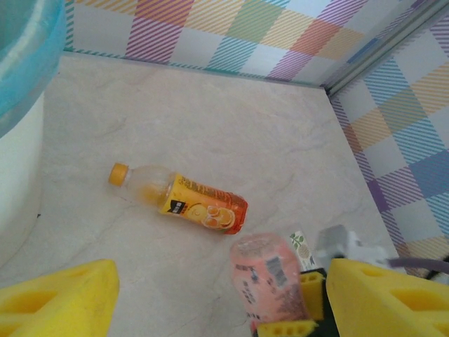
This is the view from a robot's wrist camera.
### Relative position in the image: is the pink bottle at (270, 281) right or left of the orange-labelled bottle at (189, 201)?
right

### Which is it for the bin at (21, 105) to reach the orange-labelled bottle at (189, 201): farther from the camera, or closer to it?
farther

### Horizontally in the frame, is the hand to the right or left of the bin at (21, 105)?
right

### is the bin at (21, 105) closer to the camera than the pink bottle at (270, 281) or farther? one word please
closer

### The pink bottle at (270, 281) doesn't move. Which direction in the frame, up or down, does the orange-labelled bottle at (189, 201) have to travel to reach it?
down

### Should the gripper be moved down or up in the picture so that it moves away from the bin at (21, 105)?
down

